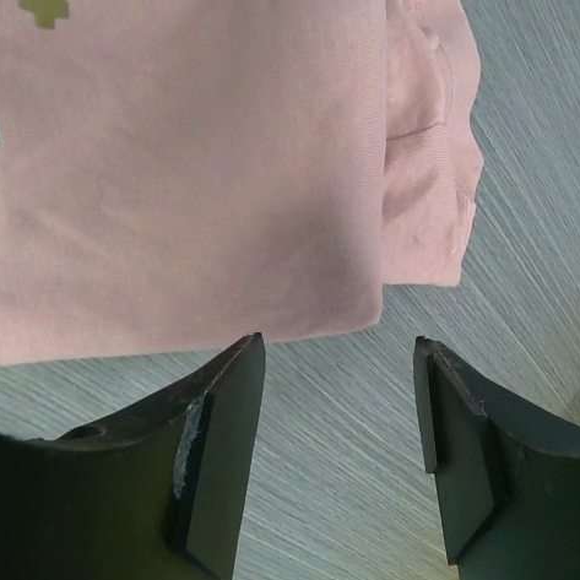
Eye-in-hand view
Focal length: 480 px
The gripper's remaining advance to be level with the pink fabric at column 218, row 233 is 41 mm.
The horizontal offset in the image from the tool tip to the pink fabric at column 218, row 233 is 43 mm to the left.
